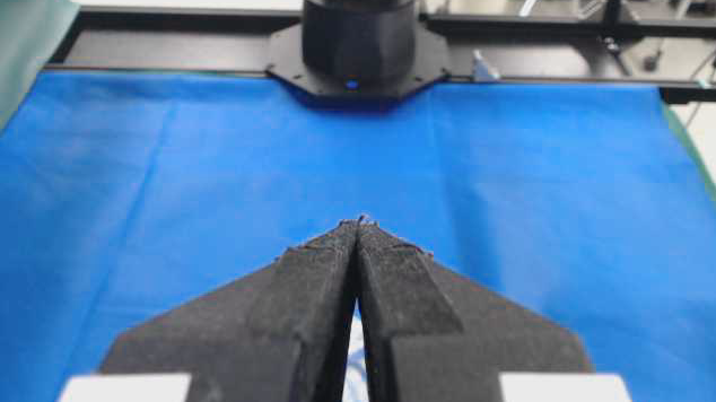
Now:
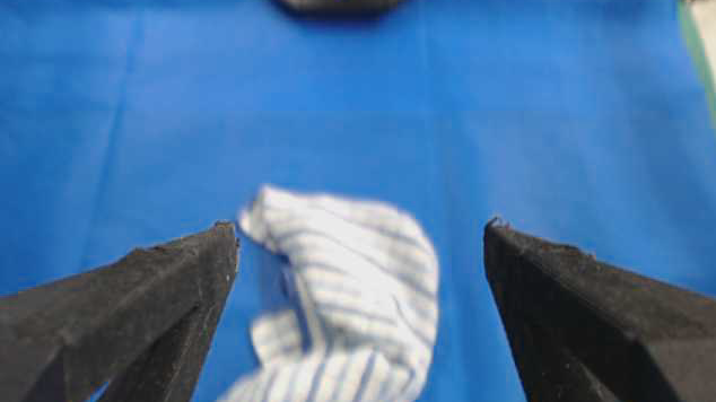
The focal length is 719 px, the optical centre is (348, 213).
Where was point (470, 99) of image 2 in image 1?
[475, 168]
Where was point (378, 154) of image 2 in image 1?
[389, 206]
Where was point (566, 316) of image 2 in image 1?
on the gripper
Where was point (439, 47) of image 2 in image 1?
[445, 131]
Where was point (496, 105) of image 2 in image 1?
[499, 172]
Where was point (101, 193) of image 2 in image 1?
[123, 230]
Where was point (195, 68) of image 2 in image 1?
[221, 141]
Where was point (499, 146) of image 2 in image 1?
[504, 202]
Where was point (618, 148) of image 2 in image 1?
[618, 206]
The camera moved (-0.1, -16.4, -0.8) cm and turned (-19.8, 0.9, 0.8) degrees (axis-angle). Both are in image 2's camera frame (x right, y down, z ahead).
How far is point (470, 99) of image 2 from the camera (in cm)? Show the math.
Same point in image 1: (475, 168)
Lens distortion: small
Corrected for the turn = (475, 168) rotated by (19.8, -0.9, -0.8) degrees = (471, -99)
Disparity in y = -99 - 99 = -198 px
Pixels from centre = -99 - 213 = -312 px
Depth = (focal length * move down - pixels from centre * move ahead) / disparity = (719 * (-16.4) - (-312) * (-0.8)) / (-198) = (-11791.6 - 249.6) / (-198) = -12041.2 / (-198) = 60.8 cm
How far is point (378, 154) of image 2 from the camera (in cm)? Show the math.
Same point in image 1: (389, 206)
Lens distortion: small
Corrected for the turn = (389, 206) rotated by (19.8, -0.9, -0.8) degrees = (378, -54)
Disparity in y = -54 - 154 = -208 px
Pixels from centre = -54 - 213 = -267 px
Depth = (focal length * move down - pixels from centre * move ahead) / disparity = (719 * (-16.4) - (-267) * (-0.8)) / (-208) = (-11791.6 - 213.6) / (-208) = -12005.2 / (-208) = 57.7 cm
